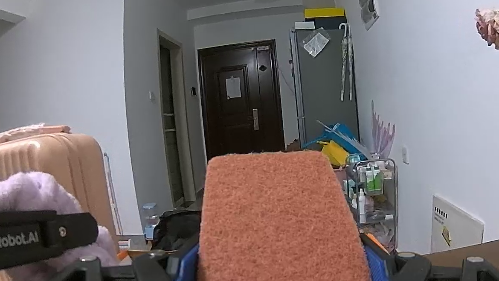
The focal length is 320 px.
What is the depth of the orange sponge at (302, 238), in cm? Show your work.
Real size: about 6.4 cm
Edges: (199, 242), (359, 237)
Apparent size = sqrt((359 - 199)^2 + (242 - 237)^2) = 160 px
Distance from the camera = focal length * real size / apparent size = 320 * 6.4 / 160 = 12.8 cm
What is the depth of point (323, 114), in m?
2.878
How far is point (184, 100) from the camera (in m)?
3.914
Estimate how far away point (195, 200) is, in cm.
394.0
